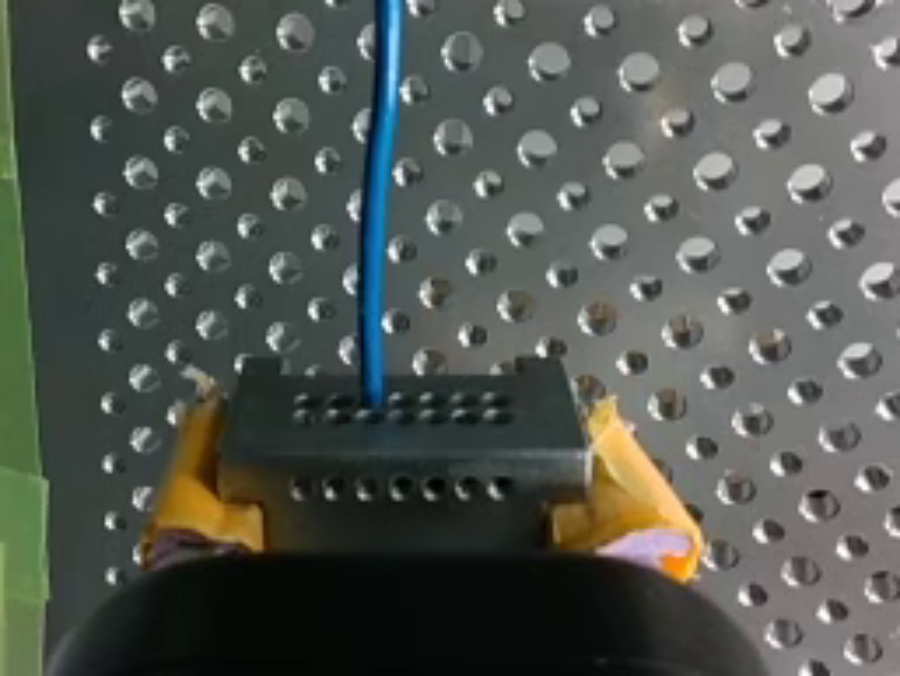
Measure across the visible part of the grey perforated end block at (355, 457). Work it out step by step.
Physical size ≈ 3.8 cm
Edge pixels: (222, 457), (586, 457)
Apparent size = 586 - 222 = 364 px
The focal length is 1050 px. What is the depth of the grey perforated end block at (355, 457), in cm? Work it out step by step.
Depth = focal length × physical size / apparent size = 1050 × 3.8 / 364 = 11.0 cm
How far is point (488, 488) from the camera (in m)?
0.111
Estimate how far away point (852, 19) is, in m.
0.220
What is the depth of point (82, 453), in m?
0.311
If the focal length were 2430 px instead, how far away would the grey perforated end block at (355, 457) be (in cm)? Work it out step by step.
Depth = focal length × physical size / apparent size = 2430 × 3.8 / 364 = 25.4 cm
